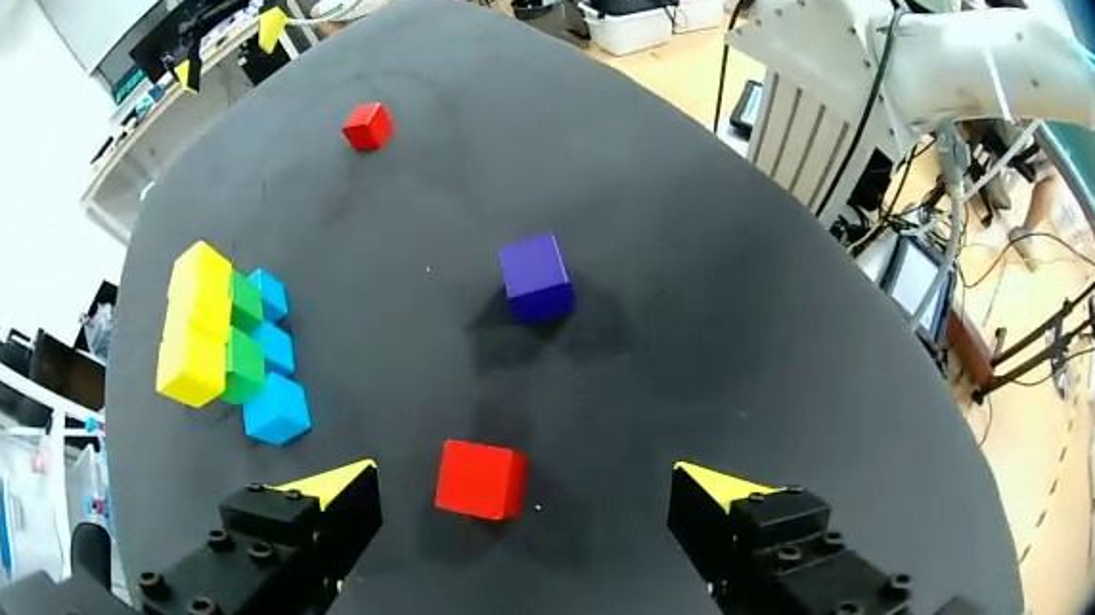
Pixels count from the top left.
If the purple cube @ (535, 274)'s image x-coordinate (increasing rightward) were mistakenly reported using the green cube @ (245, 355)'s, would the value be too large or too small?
Too small
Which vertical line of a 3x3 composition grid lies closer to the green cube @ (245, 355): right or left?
Left
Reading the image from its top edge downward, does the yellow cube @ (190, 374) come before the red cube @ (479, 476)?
Yes
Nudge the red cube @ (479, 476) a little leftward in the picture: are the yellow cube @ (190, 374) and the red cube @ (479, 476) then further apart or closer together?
Closer together
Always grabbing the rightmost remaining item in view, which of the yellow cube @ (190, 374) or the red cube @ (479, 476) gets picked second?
The yellow cube
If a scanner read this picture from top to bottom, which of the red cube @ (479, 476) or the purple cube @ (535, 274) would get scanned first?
The purple cube
